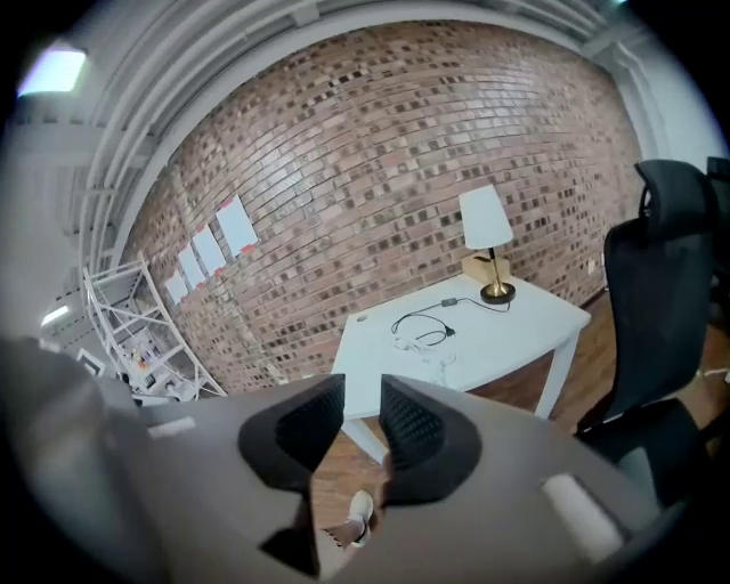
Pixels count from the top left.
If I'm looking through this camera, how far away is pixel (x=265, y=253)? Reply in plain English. Roughly 88 cm.
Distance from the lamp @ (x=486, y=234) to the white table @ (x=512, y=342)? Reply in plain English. Approximately 32 cm.
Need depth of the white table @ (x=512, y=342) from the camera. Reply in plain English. Roughly 35 cm from the viewpoint.
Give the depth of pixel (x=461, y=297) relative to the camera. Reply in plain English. Depth: 65 cm.
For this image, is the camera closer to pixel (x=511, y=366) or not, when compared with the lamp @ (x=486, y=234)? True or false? True.
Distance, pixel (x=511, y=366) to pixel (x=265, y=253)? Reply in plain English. That's roughly 112 cm.
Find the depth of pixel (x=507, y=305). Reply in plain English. It's roughly 47 cm from the lens.
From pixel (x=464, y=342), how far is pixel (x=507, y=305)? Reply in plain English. That's roughly 22 cm.
